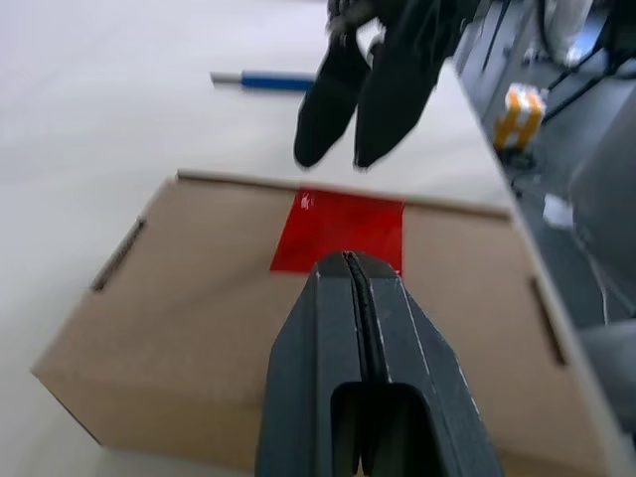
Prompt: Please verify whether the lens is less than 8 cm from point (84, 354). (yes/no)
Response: no

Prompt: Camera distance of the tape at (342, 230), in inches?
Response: roughly 5.5 in

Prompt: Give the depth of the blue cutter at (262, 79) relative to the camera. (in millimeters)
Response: roughly 378 mm

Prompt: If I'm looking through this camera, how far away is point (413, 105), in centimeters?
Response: roughly 14.0 cm

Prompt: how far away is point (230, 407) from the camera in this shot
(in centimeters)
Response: roughly 9.8 cm

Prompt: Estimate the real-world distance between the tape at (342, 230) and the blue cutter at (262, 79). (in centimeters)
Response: roughly 28.9 cm

